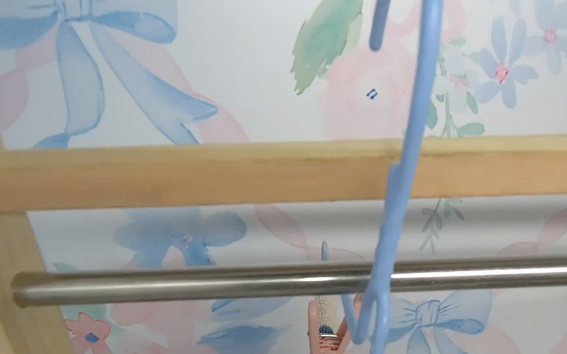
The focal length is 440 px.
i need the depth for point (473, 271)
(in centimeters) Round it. 12
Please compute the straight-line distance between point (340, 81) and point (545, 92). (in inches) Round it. 7
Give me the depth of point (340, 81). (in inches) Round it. 15
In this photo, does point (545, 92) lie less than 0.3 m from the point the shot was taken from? No
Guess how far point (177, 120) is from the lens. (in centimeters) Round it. 41
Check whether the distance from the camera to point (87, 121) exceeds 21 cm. Yes
